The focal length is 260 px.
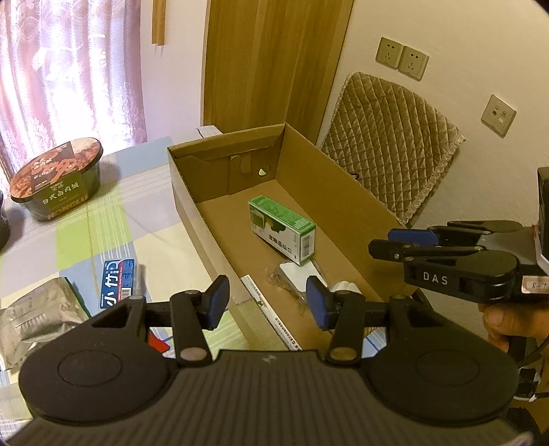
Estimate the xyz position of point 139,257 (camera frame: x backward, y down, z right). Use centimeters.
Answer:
(-35.1, 5.9, -19.7)

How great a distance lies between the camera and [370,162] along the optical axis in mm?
752

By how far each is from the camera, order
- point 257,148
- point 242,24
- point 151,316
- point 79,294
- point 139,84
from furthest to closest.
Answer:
point 139,84, point 242,24, point 257,148, point 79,294, point 151,316

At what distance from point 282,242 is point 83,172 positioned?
351 mm

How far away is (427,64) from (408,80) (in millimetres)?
86

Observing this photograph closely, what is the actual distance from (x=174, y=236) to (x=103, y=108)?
3.833 ft

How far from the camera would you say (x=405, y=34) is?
526 mm

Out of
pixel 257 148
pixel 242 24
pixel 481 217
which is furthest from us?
pixel 481 217

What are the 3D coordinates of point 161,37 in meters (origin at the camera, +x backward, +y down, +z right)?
(-0.654, -0.615, -0.364)

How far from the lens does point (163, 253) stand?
0.366 meters

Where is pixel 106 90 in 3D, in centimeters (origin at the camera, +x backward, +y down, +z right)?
(-100.4, -66.3, -83.8)

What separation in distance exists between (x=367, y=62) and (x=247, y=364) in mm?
888

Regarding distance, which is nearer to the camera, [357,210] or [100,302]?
[100,302]

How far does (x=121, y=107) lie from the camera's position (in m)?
1.122

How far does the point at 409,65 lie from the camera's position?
57.0 centimetres

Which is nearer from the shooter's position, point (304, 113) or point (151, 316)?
point (151, 316)

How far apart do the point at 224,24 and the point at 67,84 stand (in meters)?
0.993

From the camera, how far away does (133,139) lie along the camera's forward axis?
1.298m

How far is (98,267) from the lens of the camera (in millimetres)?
324

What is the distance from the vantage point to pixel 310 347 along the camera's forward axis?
301 mm

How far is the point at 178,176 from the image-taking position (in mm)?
297

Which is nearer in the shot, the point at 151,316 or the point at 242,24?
the point at 151,316

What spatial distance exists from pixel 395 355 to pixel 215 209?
40.7 centimetres
